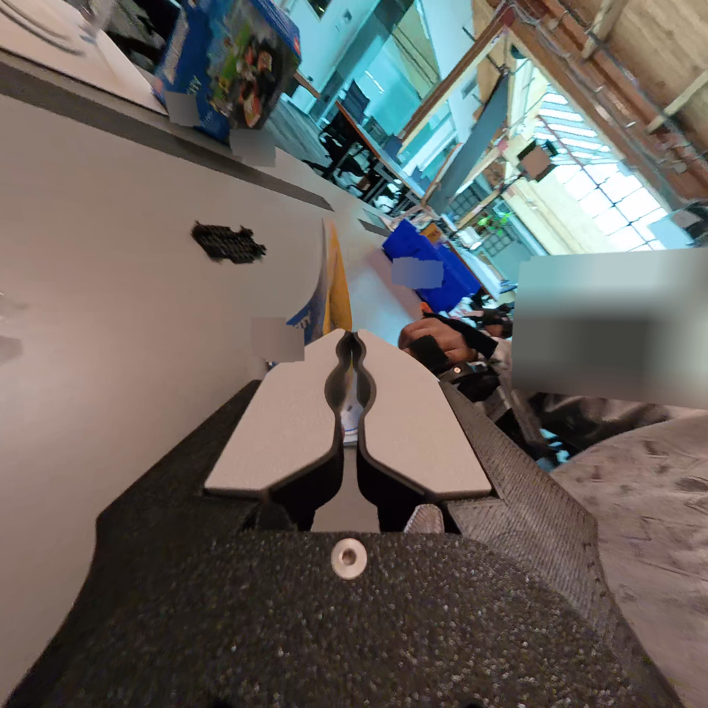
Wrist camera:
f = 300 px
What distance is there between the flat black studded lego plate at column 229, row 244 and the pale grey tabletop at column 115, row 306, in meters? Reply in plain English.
The flat black studded lego plate at column 229, row 244 and the pale grey tabletop at column 115, row 306 are 0.156 metres apart.
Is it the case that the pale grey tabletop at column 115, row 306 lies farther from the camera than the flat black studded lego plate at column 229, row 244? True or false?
False
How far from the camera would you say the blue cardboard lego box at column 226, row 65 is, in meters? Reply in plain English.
The estimated depth of the blue cardboard lego box at column 226, row 65 from the camera is 0.384 metres.
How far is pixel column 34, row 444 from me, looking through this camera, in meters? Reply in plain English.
In this image, the depth of pixel column 34, row 444 is roughly 0.132 metres.
